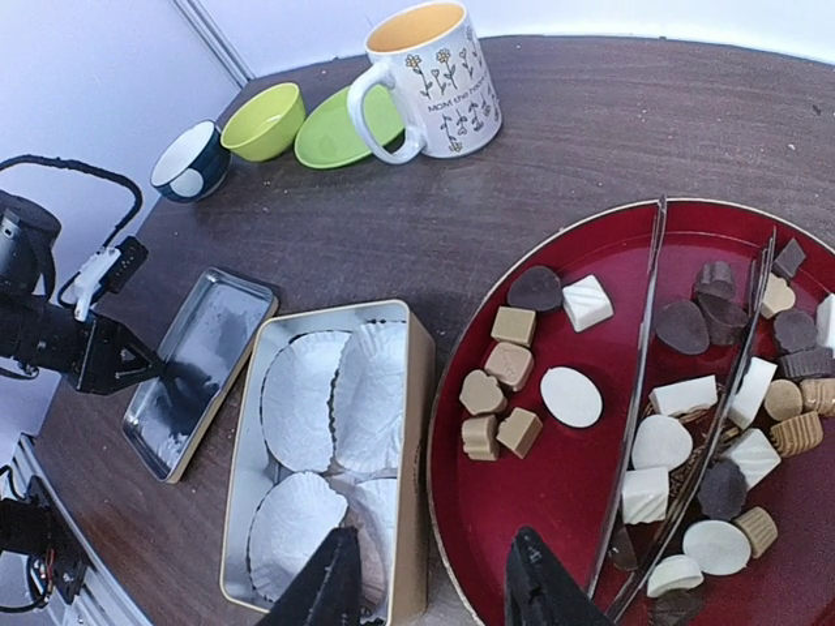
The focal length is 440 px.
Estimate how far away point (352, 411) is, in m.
0.279
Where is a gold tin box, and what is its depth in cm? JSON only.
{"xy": [420, 432], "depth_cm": 24.7}
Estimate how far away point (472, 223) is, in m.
0.337
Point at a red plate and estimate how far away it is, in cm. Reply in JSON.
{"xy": [574, 510], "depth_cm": 21.5}
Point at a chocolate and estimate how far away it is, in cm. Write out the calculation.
Pixel: (509, 367)
Edges: (490, 352), (527, 375)
Apparent span = sqrt((527 - 490)^2 + (375 - 352)^2) = 44 px
True span ≈ 2.6 cm
Distance = focal length * true span / apparent span = 440 * 2.6 / 44 = 26.0 cm
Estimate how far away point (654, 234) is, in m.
0.257
